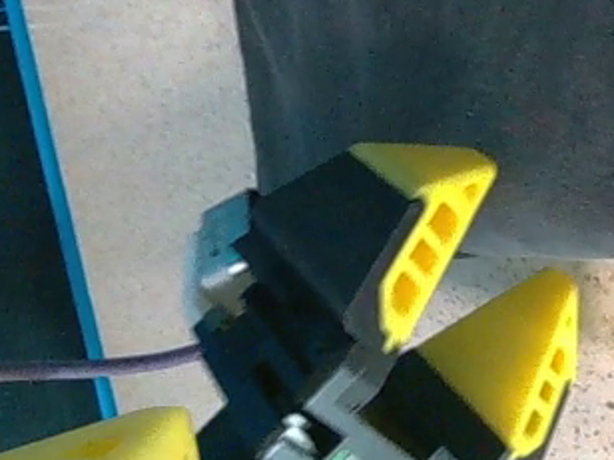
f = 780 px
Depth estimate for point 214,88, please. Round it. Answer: 48 centimetres.
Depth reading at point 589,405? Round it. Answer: 30 centimetres.
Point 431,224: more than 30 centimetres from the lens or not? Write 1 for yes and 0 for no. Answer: 0
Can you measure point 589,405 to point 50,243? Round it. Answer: 63 centimetres.
